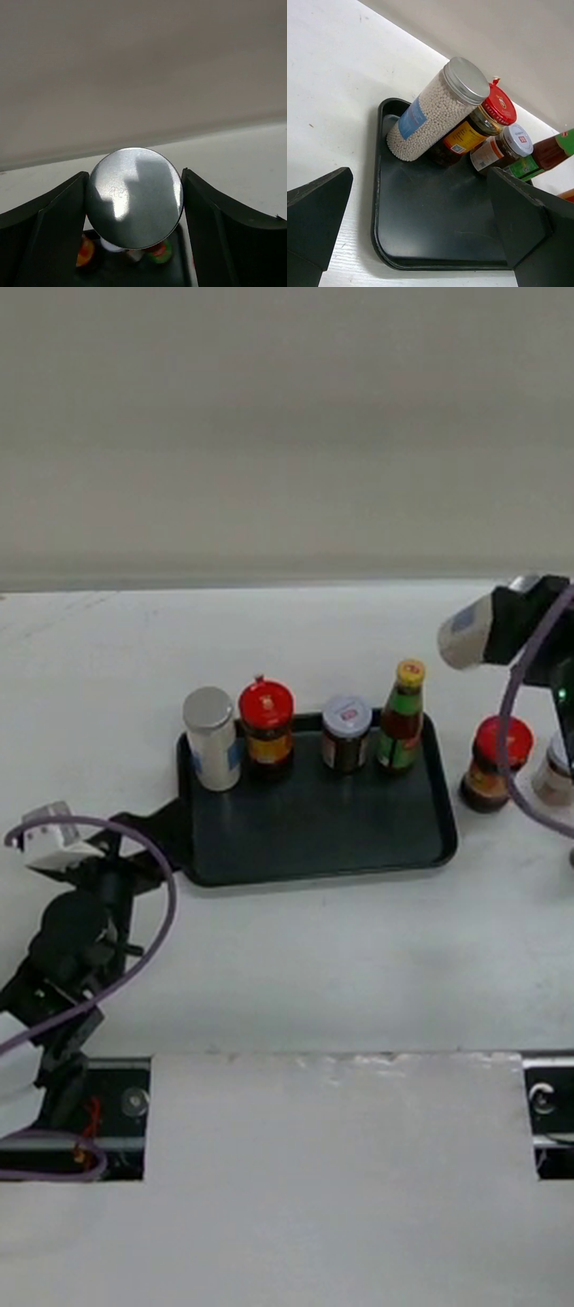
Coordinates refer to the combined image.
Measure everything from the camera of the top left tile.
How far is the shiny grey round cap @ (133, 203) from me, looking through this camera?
0.131 meters
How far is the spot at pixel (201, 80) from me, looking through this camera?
0.562 meters
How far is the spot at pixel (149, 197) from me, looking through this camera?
0.132 meters
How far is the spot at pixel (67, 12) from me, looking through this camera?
0.451 meters
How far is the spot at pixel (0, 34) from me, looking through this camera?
0.487 meters
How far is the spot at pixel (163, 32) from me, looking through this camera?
0.476 meters
